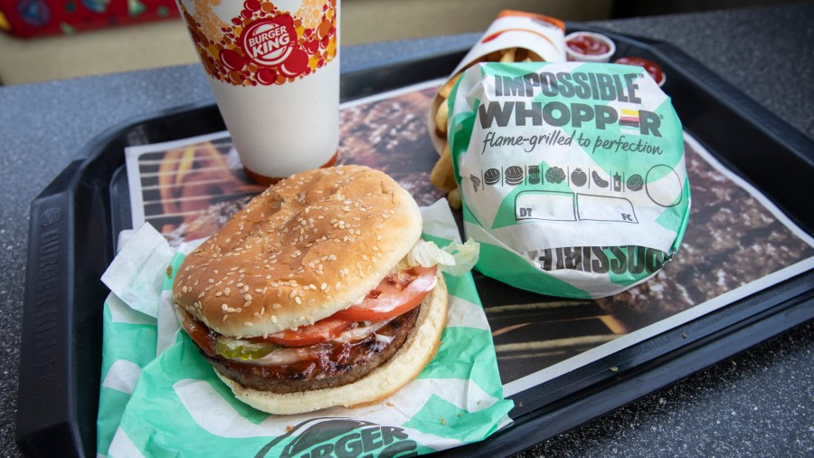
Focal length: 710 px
- Estimate how far the tomato slice at (392, 296) lies from the spot at pixel (111, 394) in the physical scene. (Unit: centimeters) Tell me briefly.
- Best guess: 12.6cm.
- How far is the brown patty at (326, 367) located from the bottom bun half at (370, 382)? (Unit: centimeters) Tell me briefly.
- ~2.0cm
- Estimate depth: the brown patty. (Unit: centimeters) Tell me briefly.
- I'd say 29.6cm.
- what depth is the bottom bun half at (370, 382) at
(Unit: centimeters) Tell me briefly.
- Maybe 29.9cm.
- the depth at the burger at (317, 293)? (Unit: centimeters) Tell me briefly.
- Somewhere near 28.7cm.
- depth of the tomato slice at (392, 296)
(Unit: centimeters) Tell me briefly.
- About 30.6cm from the camera.
- Find the distance between the sesame seed bun at (299, 252) and the camera. (Unit: centimeters) Tell me briefly.
- 30.6cm, roughly.
